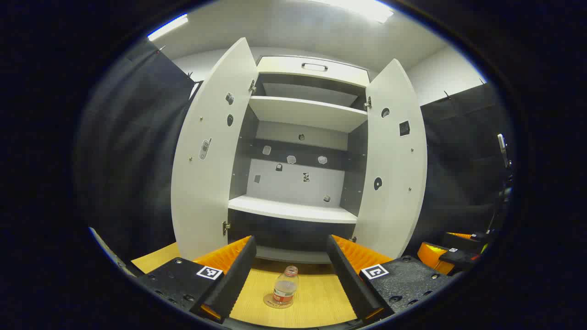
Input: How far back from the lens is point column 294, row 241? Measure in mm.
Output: roughly 568 millimeters
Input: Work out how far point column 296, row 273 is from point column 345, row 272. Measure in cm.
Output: roughly 27.2 centimeters
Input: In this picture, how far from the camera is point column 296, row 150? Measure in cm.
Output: roughly 75.2 centimeters
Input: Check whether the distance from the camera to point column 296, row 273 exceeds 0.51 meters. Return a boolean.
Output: false
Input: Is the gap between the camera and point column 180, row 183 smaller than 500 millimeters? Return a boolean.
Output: true
